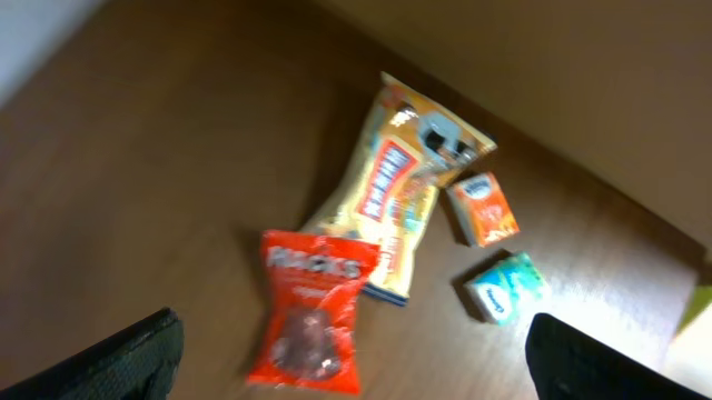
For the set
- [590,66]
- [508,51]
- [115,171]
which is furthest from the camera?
[115,171]

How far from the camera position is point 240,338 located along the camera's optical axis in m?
0.376

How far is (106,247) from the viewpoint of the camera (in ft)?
1.257

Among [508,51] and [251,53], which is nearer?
[508,51]

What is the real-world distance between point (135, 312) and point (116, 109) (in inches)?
9.13

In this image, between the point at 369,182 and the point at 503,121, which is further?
the point at 503,121

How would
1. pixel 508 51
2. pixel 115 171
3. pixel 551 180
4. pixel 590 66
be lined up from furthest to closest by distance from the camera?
pixel 551 180 > pixel 115 171 > pixel 508 51 > pixel 590 66

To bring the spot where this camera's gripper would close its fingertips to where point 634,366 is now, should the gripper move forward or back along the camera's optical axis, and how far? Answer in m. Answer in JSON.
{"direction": "back", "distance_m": 0.029}

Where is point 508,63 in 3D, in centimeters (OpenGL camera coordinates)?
(16.9, 14.7, -38.8)

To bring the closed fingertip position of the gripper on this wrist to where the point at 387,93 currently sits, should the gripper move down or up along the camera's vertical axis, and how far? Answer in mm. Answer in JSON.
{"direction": "up", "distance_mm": 144}

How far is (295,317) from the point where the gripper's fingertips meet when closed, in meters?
0.273

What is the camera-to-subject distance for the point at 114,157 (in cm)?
40.4

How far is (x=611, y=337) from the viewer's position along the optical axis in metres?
0.410

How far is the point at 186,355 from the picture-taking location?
0.368 meters

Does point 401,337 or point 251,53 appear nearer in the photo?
point 401,337

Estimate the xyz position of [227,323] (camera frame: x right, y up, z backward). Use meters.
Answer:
(-0.132, -0.131, -0.377)

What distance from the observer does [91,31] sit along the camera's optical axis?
17.04 inches

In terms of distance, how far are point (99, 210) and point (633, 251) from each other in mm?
621

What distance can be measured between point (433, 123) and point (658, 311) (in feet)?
1.153

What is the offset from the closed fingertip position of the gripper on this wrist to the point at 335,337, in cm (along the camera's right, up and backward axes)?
(-1.7, -10.1, -26.0)

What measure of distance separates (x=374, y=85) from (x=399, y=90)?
0.290 ft

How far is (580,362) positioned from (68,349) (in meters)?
0.455

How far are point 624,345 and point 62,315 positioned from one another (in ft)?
2.007

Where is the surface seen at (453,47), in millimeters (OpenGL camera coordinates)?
(115, 174, -411)

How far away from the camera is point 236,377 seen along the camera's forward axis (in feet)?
1.207

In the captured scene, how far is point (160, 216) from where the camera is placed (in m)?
0.395

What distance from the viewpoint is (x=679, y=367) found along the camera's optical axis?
409 millimetres
